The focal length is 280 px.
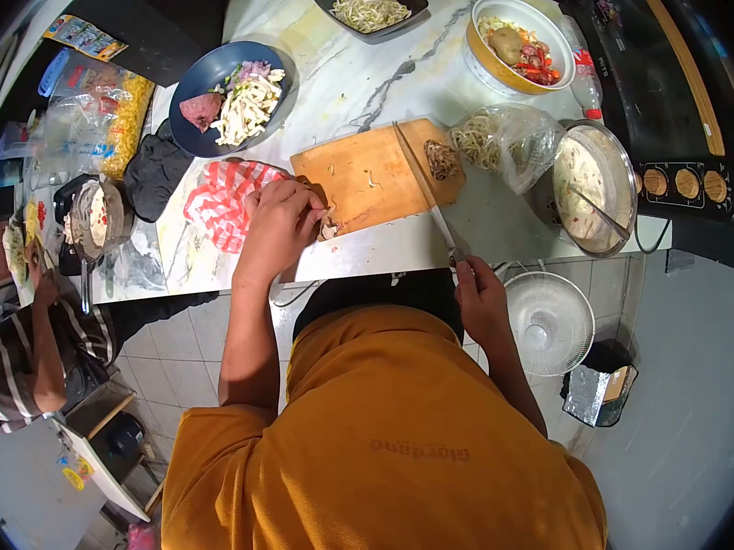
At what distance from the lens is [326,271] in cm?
42.2

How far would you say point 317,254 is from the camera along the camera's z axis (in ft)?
1.355

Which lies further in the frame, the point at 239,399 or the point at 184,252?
the point at 184,252

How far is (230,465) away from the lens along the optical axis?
0.171 meters

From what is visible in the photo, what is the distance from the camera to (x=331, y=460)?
18.0 centimetres

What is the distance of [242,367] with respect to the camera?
1.059ft

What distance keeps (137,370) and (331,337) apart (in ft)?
7.079

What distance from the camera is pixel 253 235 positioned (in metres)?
0.317

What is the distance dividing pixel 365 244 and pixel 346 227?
0.131 ft

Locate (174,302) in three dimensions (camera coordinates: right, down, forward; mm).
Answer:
(-834, 113, 1017)

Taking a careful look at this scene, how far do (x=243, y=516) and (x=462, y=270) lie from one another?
0.350 m

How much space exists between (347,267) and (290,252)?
0.115m

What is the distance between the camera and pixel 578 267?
2.088m

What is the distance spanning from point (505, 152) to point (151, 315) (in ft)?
4.004

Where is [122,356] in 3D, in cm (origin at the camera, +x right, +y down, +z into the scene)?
(-189.4, 61.7, 150.3)

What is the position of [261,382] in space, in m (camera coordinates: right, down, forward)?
(-0.139, 0.142, 0.335)

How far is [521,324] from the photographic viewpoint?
105.8 cm

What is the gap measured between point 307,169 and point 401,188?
134mm

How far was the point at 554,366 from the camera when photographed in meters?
0.947
